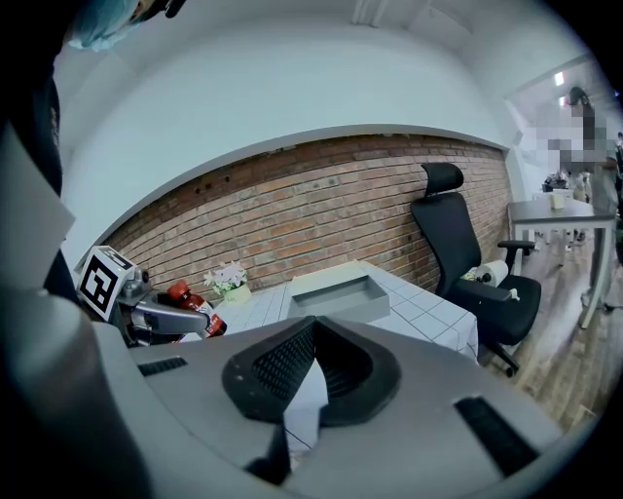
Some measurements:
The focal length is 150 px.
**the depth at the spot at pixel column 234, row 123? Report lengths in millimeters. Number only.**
538

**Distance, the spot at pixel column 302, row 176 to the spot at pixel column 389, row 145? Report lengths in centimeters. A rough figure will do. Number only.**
59

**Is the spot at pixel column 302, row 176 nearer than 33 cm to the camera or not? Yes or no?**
No

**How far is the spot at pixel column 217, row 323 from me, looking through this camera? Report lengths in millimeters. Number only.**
184

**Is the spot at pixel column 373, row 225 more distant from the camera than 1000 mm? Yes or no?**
No

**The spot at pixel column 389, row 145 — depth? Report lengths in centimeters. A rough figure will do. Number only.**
75

